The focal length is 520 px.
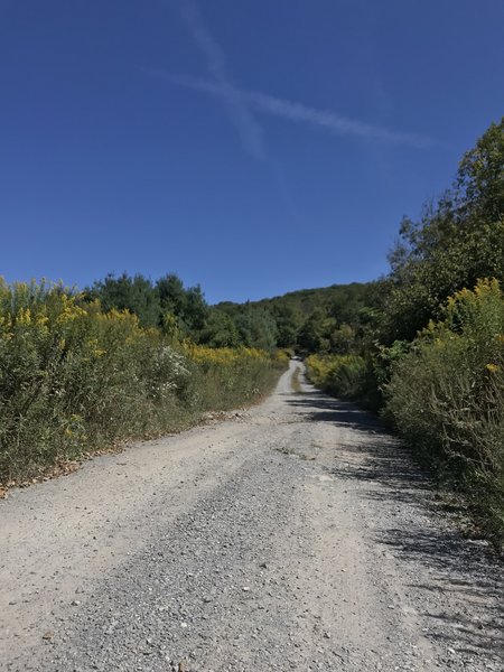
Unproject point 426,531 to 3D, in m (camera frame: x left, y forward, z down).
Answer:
(-1.85, 5.47, 2.07)

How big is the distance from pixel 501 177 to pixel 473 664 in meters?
20.5

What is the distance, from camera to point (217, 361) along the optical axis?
2209cm

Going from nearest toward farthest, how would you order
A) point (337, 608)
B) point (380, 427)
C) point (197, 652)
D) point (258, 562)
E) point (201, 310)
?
1. point (197, 652)
2. point (337, 608)
3. point (258, 562)
4. point (380, 427)
5. point (201, 310)

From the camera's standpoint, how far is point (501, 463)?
5.03m

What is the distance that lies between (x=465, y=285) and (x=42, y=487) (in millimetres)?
14277

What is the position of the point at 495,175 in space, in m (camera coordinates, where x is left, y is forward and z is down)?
(-9.62, 20.34, -6.35)

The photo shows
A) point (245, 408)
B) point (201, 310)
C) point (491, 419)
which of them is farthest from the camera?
point (201, 310)

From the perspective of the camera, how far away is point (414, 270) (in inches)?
904

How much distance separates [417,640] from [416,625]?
19cm

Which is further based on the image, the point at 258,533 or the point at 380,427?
the point at 380,427

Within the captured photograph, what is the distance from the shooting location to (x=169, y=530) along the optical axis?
5.18 m

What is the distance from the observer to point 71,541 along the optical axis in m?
4.77

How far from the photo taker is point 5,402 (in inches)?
289

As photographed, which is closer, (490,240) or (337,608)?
(337,608)

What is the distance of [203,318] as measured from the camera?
136 ft

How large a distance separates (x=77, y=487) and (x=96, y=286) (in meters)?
26.2

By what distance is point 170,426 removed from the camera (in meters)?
13.0

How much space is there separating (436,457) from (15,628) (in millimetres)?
6992

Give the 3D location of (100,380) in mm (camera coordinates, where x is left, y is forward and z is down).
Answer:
(2874, 9758, 838)

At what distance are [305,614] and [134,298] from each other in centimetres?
2886

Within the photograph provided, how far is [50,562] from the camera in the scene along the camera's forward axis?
14.0 feet

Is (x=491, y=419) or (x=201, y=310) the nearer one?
(x=491, y=419)
